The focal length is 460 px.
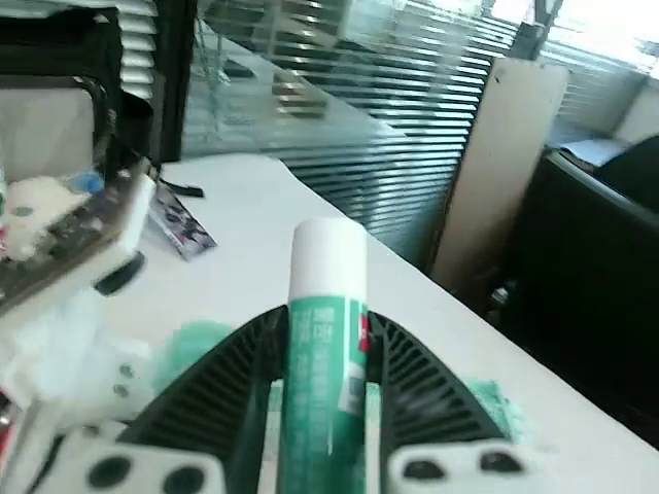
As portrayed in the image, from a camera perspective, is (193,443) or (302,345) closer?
(193,443)

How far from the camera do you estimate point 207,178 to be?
663 millimetres

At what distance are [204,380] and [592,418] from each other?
466mm

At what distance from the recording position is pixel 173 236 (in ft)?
1.659

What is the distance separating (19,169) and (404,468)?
1.527 ft

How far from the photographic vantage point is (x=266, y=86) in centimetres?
82.2

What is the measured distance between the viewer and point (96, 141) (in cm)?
44.6

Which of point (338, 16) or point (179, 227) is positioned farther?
point (338, 16)

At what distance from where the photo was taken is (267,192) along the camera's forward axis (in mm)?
671

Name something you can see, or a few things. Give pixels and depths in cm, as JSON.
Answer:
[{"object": "tube", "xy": [326, 340], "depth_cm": 12.3}]

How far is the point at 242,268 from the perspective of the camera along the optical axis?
1.689ft

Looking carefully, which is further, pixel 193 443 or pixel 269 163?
pixel 269 163

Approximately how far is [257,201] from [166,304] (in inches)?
9.51

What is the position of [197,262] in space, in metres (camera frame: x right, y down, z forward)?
(-0.153, 0.017, 0.504)

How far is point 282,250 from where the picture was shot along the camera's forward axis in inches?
22.17

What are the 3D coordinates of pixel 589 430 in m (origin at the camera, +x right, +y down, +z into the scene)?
(0.236, 0.173, 0.438)

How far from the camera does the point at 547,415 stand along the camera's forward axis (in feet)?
1.455

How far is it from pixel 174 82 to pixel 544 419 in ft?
2.045
